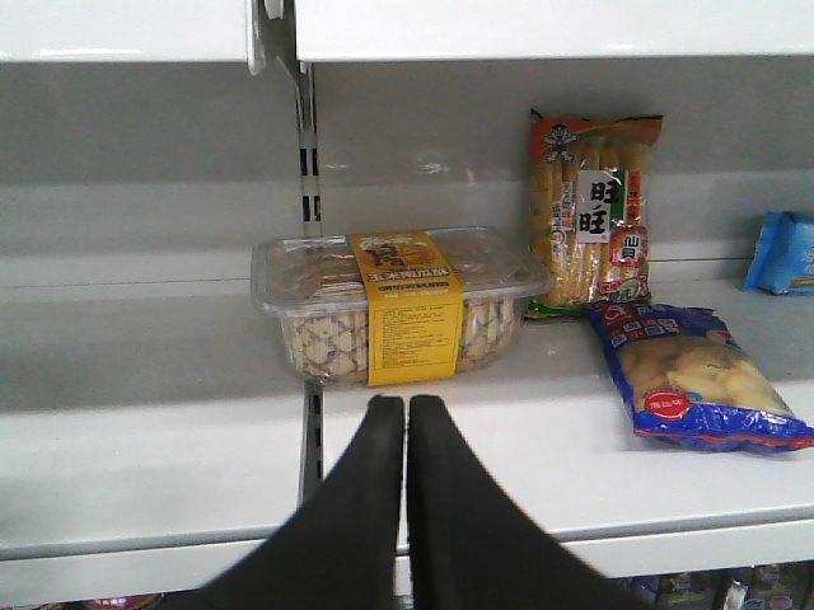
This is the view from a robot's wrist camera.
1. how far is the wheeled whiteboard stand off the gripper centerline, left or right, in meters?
right by 0.007m
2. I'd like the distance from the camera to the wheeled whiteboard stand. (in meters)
0.067m
